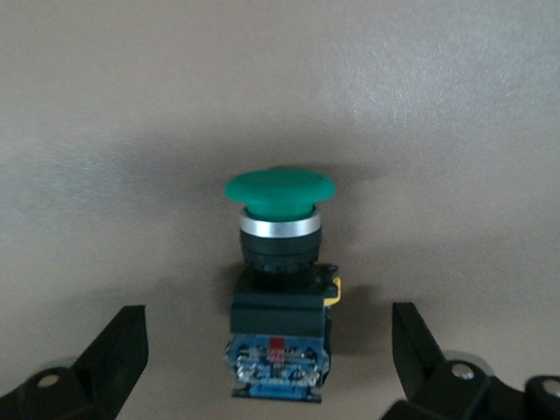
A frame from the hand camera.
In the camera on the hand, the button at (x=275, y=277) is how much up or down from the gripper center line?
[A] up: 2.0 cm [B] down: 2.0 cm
A
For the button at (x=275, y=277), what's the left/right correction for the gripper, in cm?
right: 0.3 cm
